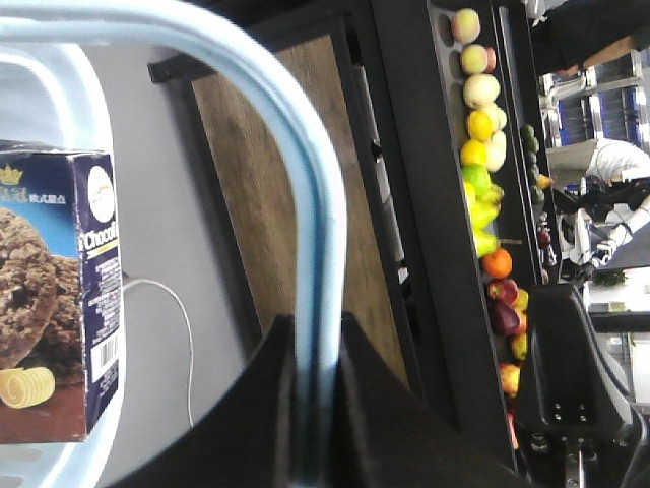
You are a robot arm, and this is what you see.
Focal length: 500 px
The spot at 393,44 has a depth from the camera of 1.001 metres.
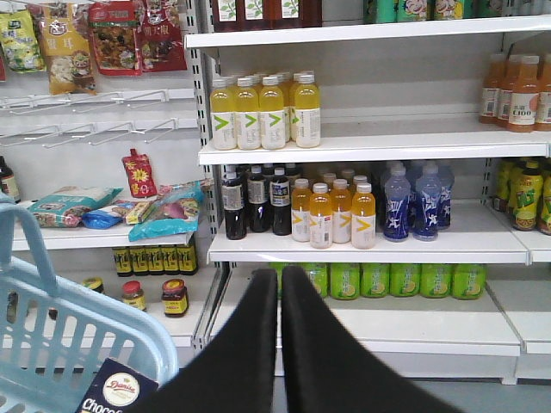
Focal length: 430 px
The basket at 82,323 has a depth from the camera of 0.313 metres.
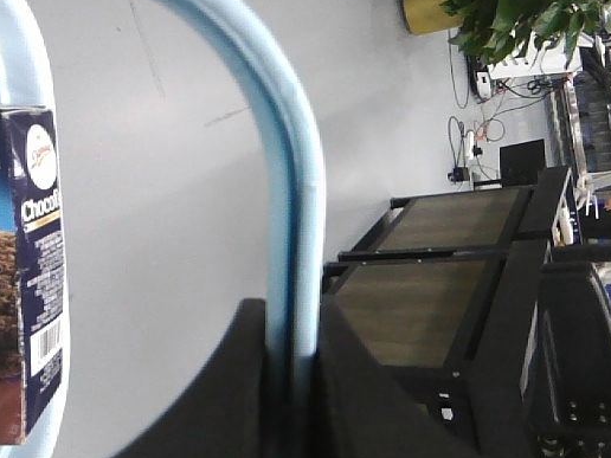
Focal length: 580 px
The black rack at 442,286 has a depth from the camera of 1.771 metres.
